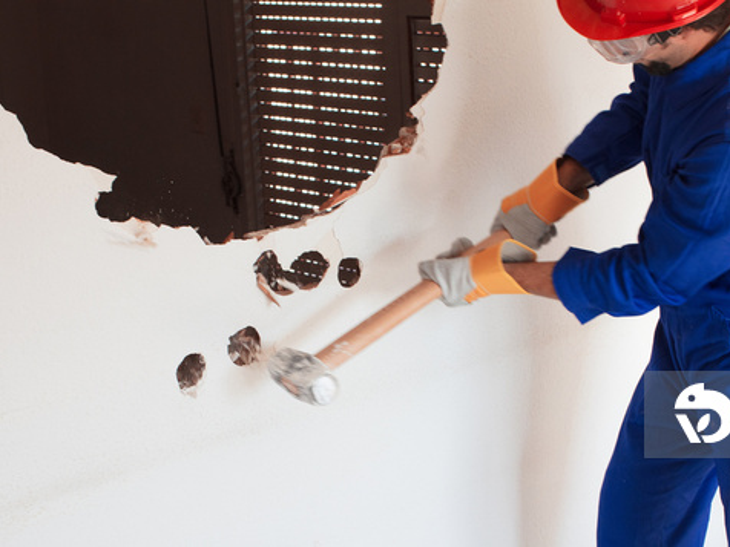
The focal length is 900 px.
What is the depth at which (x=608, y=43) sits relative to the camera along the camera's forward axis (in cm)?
141

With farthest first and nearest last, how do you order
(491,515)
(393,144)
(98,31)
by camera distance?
1. (491,515)
2. (393,144)
3. (98,31)

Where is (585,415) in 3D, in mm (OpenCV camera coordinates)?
(523, 339, 2125)

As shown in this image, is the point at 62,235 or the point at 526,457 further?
the point at 526,457

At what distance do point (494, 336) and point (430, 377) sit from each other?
189 mm

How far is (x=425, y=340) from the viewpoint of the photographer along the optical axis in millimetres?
1760

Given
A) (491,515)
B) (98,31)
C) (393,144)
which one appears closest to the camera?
(98,31)

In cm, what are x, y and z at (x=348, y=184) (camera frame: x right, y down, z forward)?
(-3, -15, 156)

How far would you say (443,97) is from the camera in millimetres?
1635

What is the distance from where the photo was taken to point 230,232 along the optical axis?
144 cm

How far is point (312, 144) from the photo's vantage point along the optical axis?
150cm

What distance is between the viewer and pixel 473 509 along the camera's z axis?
194cm

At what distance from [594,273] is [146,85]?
77 cm

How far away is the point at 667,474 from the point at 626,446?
0.10 metres

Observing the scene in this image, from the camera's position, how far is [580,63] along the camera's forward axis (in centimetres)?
187

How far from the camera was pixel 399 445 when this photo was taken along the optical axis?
178 centimetres

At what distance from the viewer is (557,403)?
2044 mm

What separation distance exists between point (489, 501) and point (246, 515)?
61 centimetres

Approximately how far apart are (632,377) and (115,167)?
143cm

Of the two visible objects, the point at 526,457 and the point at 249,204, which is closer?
the point at 249,204

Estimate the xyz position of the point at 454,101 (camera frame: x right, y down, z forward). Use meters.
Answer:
(0.17, -0.32, 1.66)

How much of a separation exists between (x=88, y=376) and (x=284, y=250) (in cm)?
37

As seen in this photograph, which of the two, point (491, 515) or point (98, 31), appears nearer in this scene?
point (98, 31)
